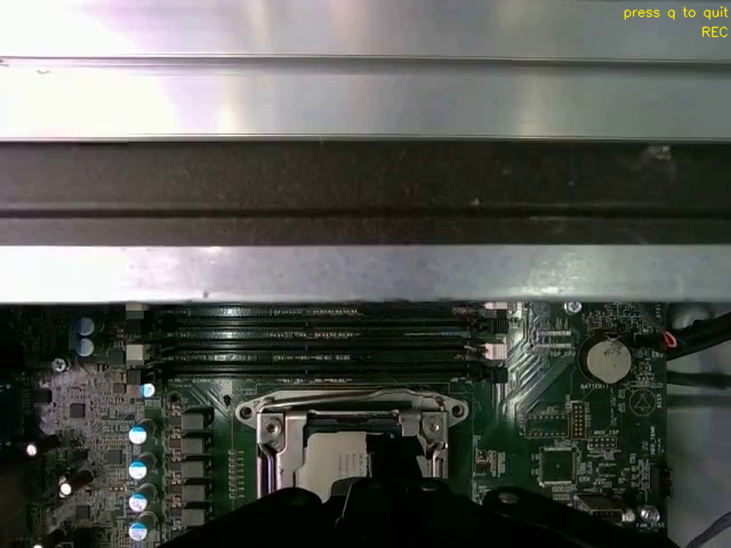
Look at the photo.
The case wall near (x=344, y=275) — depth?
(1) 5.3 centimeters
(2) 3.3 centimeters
1

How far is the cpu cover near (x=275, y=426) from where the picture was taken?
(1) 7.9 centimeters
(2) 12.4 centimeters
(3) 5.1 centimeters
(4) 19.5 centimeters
4

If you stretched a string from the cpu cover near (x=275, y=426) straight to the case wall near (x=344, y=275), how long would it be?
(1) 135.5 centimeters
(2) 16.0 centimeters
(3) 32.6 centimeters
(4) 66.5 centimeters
2

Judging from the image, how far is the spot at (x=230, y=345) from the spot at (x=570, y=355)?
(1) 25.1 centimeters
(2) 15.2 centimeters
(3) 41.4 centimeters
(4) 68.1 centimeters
2

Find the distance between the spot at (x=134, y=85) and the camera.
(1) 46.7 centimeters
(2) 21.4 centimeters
2

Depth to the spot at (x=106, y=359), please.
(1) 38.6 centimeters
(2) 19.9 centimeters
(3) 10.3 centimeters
2

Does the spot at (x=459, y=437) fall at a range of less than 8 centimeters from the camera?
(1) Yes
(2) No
2

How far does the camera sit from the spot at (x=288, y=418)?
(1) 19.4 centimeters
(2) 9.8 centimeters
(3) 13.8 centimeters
1

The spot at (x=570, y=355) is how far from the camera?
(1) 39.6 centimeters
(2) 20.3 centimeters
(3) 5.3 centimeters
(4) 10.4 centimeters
2

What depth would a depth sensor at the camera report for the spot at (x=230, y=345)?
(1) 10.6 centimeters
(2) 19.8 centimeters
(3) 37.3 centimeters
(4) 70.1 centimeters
2

